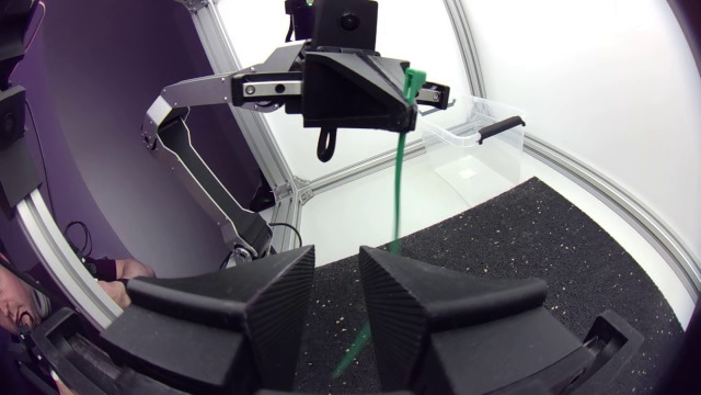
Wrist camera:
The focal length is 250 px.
[request] distance camera the spot at (192, 119)
In cm, please. Leave out the unit.
[reply] 195.8
[request] So which is further, the spot at (441, 232) or the spot at (341, 96)?
[reply] spot at (441, 232)
[request] At what distance from the camera does the spot at (148, 42) appear in cm? Leave out the unit.
[reply] 139.3
[request] How far does the camera sit from the spot at (389, 260) in cm? Leave out the unit.
[reply] 7.8
[request] Please report the distance between the lens and the spot at (233, 86). In cm, please. Leave out the unit.
[reply] 14.4
[request] How far into the scene is the spot at (216, 239), counting from the camera in cm? Leave out the unit.
[reply] 183.5
[request] Say how far the spot at (216, 239) is from the spot at (148, 42). In cm, please. Leave out the unit.
[reply] 184.9
